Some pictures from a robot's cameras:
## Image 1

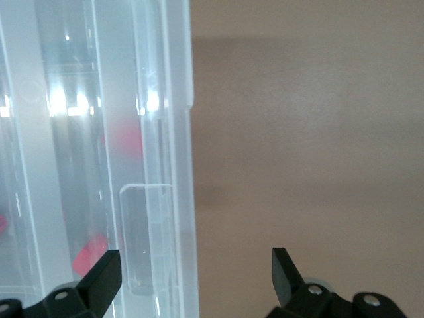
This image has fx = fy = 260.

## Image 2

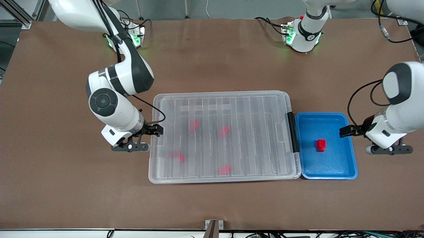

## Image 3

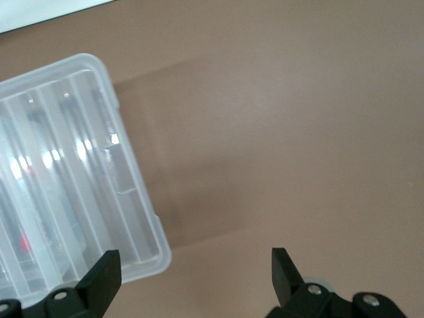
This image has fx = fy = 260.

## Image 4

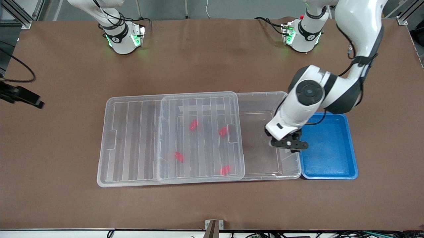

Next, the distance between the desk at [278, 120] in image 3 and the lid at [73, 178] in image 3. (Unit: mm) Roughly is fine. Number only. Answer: 464
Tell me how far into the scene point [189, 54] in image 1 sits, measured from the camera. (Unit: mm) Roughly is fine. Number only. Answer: 177
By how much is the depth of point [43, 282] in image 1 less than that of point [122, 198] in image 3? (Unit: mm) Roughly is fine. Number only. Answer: 275
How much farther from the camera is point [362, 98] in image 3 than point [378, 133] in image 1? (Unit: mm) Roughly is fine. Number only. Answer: 228
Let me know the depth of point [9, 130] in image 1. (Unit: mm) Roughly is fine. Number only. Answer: 221
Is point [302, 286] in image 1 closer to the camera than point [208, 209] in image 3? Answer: yep
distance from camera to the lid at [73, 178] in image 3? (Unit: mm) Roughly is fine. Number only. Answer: 535
